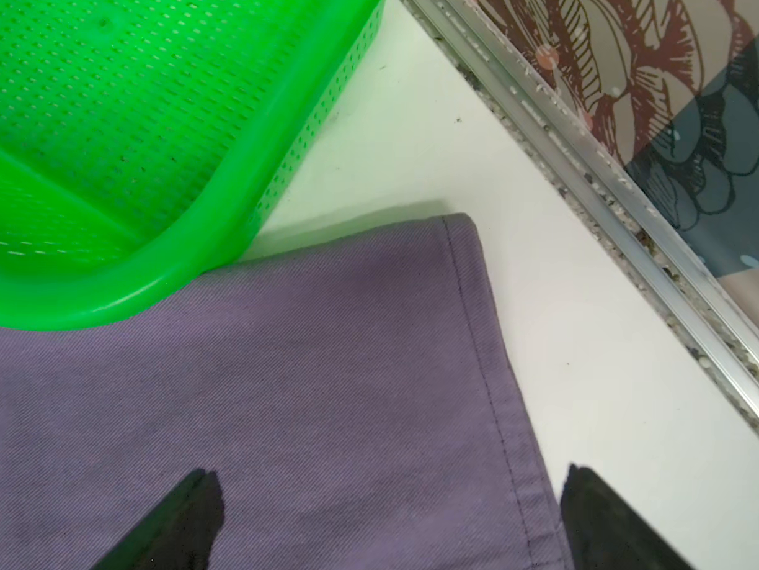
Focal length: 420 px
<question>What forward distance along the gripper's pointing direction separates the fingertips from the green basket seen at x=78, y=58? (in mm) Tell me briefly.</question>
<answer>Around 214 millimeters to go.</answer>
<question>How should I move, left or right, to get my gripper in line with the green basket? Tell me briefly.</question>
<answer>Left, judging by the image.</answer>
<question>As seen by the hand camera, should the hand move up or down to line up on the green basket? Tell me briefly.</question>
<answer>Up, toward the green basket.</answer>
